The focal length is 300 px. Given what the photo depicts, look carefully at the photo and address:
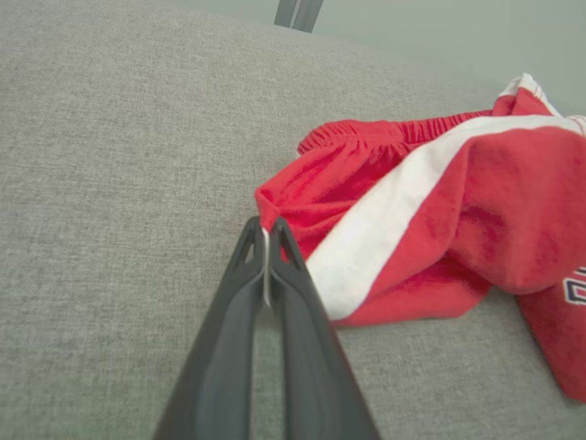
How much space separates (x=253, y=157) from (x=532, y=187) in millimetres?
118

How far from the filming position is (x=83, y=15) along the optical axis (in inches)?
7.51

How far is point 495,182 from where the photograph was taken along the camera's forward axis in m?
0.12

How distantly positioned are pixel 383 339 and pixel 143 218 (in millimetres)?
111

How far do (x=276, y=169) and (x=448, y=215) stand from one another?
8.2 cm

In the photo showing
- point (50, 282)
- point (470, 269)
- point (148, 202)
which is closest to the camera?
point (50, 282)

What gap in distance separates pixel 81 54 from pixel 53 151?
0.08m

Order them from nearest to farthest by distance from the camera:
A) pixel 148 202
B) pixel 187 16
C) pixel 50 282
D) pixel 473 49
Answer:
1. pixel 50 282
2. pixel 148 202
3. pixel 187 16
4. pixel 473 49

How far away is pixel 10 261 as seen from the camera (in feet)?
0.31

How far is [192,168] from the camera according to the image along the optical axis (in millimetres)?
141

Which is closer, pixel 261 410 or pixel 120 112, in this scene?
pixel 261 410

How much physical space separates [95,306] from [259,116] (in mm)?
133

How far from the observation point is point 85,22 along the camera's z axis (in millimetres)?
185

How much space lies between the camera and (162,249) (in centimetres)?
11.5

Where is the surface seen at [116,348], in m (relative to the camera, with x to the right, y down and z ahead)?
(-0.058, 0.043, 0.094)

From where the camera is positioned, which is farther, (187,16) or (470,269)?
(187,16)

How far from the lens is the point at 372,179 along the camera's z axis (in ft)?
0.50

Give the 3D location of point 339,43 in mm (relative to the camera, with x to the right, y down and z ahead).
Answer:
(48, -181, 305)

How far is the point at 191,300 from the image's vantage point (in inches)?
4.30

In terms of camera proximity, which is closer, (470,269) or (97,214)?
(97,214)

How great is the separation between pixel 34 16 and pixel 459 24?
722 millimetres

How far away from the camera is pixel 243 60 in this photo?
8.37 inches

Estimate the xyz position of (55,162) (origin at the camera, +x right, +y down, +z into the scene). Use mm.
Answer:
(-104, -25, 118)
